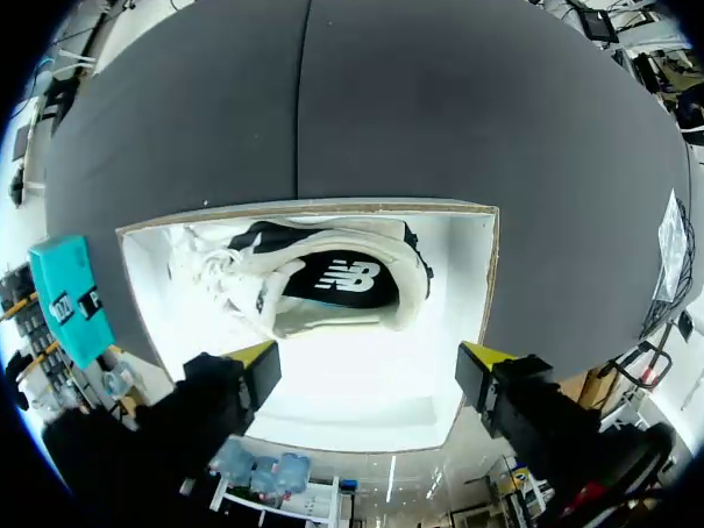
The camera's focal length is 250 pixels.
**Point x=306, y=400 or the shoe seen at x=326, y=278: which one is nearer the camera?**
shoe seen at x=326, y=278

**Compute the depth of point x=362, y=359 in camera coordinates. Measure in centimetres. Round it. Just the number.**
30

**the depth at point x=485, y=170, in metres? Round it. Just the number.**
0.23

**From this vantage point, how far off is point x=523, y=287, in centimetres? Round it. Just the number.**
27

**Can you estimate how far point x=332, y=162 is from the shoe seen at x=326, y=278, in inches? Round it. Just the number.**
5

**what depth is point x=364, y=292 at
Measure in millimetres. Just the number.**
231

